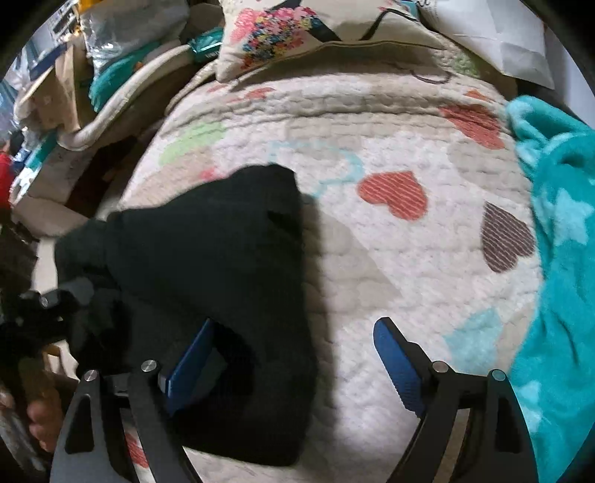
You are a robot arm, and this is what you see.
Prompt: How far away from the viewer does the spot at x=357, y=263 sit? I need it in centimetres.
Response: 16.2 centimetres

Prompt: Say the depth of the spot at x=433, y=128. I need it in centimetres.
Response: 19.7 centimetres

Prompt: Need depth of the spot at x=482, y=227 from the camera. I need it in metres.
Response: 0.150 metres

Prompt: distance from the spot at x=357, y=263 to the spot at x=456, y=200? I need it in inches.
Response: 4.6 inches

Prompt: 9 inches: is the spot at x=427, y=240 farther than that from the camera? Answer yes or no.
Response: no

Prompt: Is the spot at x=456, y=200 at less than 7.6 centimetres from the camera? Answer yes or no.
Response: no

